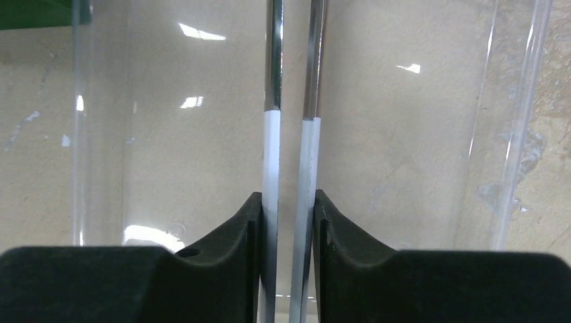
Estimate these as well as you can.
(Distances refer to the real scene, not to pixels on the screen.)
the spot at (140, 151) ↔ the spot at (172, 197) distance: 0.033 m
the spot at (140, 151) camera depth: 0.170 m
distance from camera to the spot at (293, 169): 0.177 m
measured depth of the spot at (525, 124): 0.181 m
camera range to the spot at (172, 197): 0.175 m
